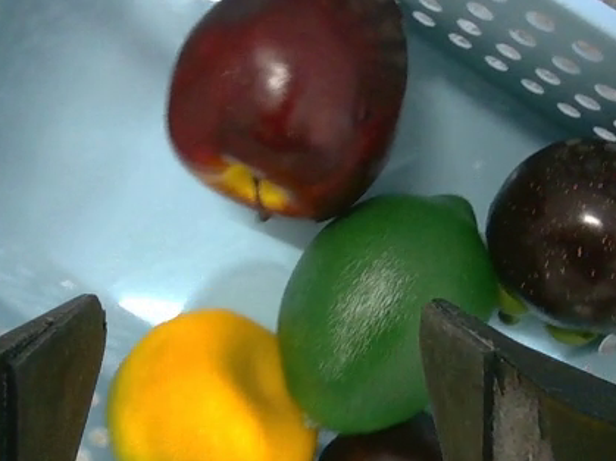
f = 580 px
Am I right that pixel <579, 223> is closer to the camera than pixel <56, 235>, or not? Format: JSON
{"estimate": true}
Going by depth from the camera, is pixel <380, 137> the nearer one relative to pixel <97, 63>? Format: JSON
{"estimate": true}
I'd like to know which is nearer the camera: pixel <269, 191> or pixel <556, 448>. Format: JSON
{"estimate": "pixel <556, 448>"}
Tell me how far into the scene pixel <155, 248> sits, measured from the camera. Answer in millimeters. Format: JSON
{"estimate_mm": 244}
